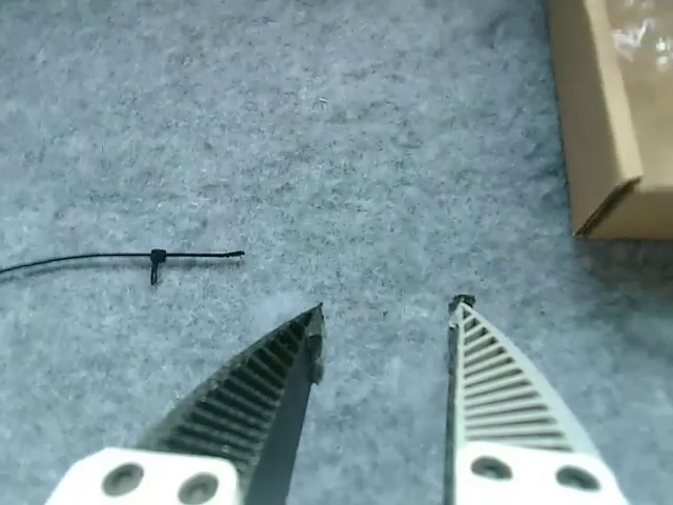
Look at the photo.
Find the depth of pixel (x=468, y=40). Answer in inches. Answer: 7
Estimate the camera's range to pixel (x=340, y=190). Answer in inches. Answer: 7
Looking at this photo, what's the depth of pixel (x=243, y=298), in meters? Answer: 0.17
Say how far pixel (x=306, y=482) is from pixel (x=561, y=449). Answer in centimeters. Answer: 9
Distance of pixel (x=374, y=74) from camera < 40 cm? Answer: yes
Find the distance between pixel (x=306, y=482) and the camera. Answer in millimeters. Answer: 150
